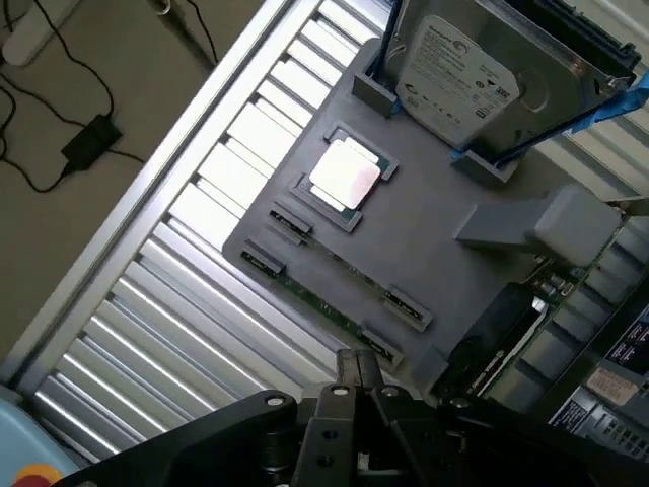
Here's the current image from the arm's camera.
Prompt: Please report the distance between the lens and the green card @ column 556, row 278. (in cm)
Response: 24.0 centimetres or so.

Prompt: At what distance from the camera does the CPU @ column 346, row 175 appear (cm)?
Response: Around 29.3 centimetres.

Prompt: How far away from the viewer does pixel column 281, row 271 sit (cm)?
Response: Roughly 30.6 centimetres.

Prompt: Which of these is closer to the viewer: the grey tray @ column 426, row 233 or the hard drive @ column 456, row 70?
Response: Going with the hard drive.

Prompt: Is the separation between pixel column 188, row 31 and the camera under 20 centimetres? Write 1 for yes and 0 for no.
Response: 0

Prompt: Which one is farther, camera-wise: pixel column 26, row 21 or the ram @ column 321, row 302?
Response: Looks like pixel column 26, row 21.

